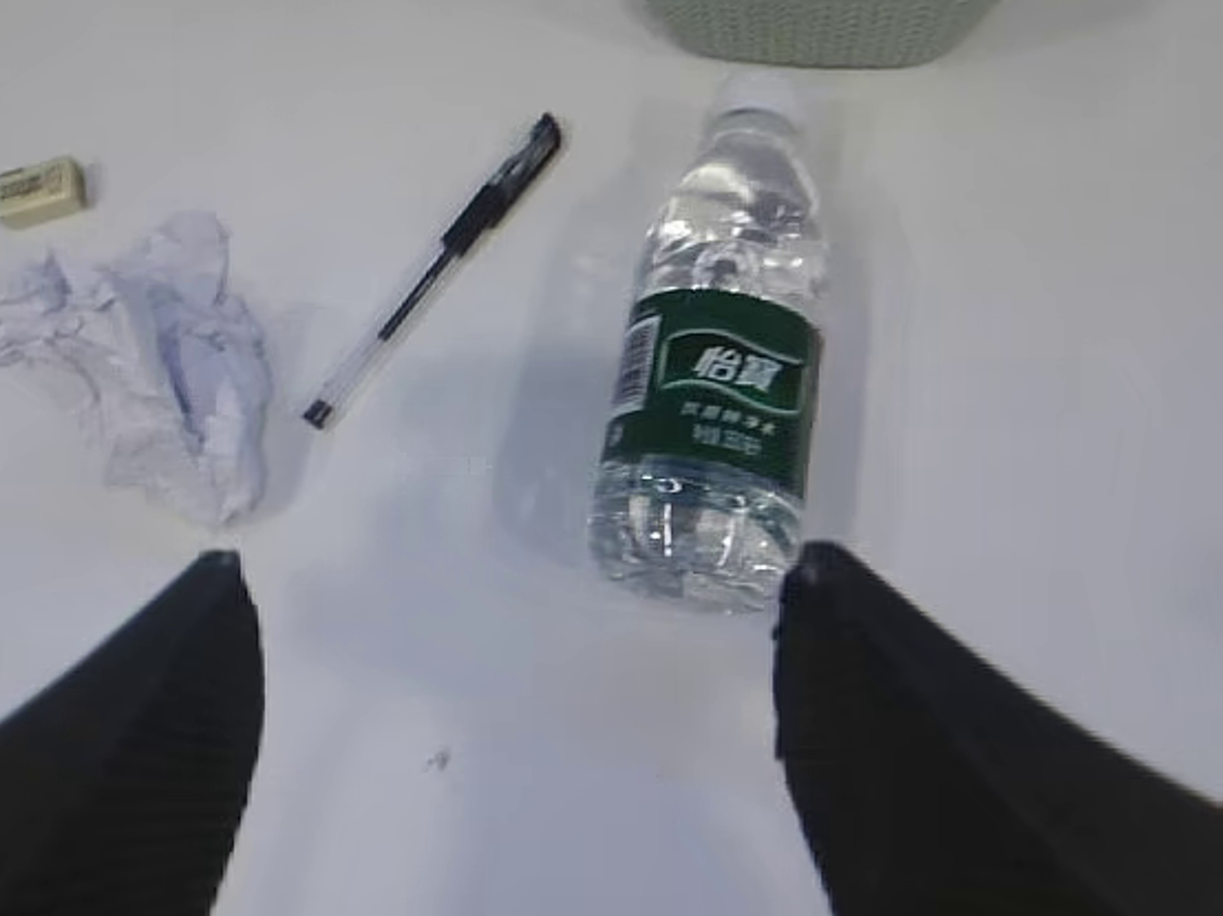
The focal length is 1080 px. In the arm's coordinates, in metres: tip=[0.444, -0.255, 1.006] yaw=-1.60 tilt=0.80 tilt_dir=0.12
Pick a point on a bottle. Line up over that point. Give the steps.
Bottle: at (729, 382)
Where the gripper would land: (611, 692)
Error right in the picture ≈ 0.040 m
Error up in the picture ≈ 0.079 m
Picture right, in the arm's axes = (cos(yaw), sin(yaw)) = (cos(-1.60), sin(-1.60)) = (-0.029, -1.000)
Picture up, in the arm's axes = (-sin(yaw), cos(yaw)) = (1.000, -0.029)
Move = error right · picture right + error up · picture up = 0.040 · (-0.029, -1.000) + 0.079 · (1.000, -0.029) = (0.078, -0.042) m
Goal = tip + move = (0.444, -0.255) + (0.078, -0.042) = (0.522, -0.297) m
Length of the move = √(0.078² + (-0.042)²) = 0.089 m
Lined up before moving (within 0.02 m)? 0.089 ≥ 0.02, so no
